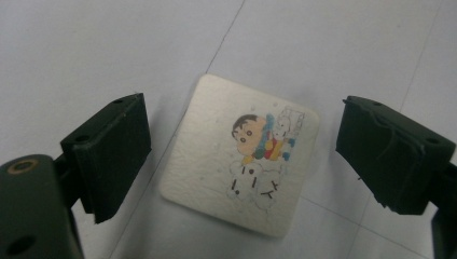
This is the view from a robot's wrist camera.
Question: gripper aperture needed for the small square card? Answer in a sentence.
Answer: Width-wise, the small square card comes in at 57 mm.

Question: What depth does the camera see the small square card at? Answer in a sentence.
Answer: From the lens, the small square card is about 99 mm away.

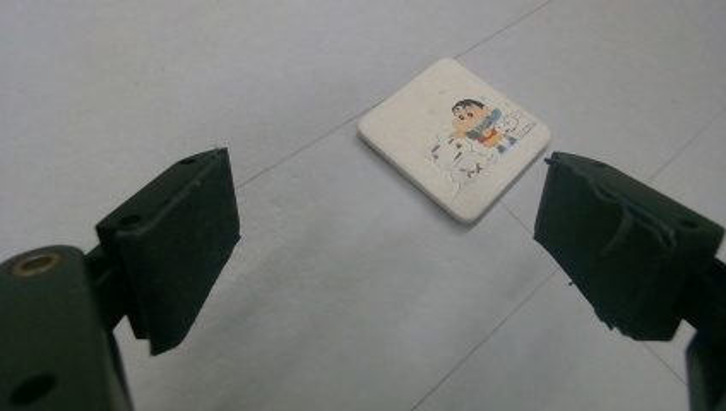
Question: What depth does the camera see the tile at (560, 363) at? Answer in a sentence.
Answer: From the lens, the tile at (560, 363) is about 114 mm away.

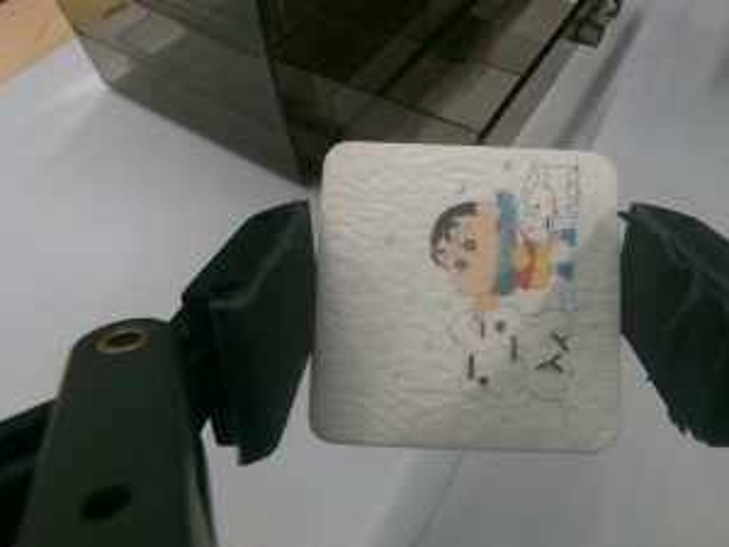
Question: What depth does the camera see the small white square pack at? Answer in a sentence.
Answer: From the lens, the small white square pack is about 91 mm away.

